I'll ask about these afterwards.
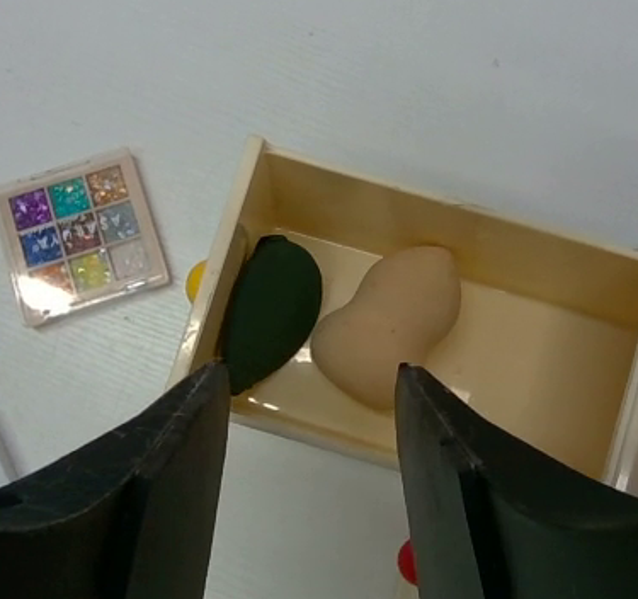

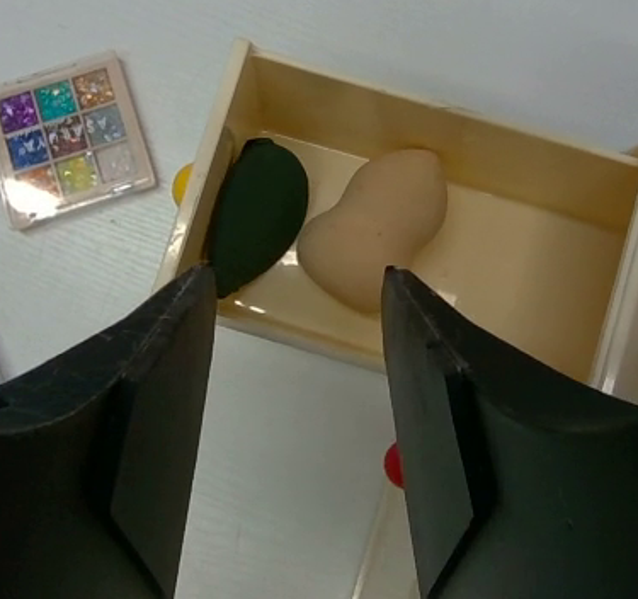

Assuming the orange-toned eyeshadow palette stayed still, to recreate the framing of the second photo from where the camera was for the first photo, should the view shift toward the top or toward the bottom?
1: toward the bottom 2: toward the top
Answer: 1
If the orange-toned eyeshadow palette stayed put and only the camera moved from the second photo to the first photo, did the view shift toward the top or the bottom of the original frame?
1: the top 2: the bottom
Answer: 1
